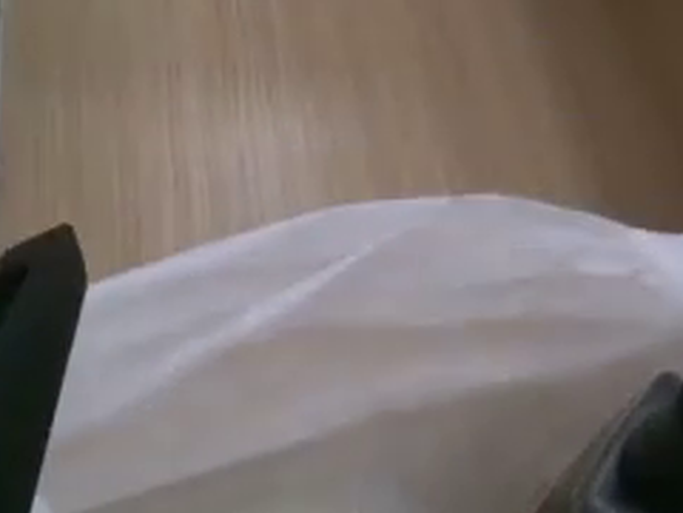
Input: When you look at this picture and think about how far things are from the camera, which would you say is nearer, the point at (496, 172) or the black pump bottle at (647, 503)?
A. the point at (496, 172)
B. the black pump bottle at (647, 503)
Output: B
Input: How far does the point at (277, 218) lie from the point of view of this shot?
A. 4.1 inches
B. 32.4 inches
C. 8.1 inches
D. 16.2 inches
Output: D
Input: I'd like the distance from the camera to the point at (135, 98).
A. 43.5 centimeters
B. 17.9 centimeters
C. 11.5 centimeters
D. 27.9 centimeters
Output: A
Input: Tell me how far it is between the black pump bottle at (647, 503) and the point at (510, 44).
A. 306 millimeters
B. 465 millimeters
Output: A
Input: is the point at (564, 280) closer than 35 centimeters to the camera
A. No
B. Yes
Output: B
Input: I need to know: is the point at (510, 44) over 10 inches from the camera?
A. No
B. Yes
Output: B
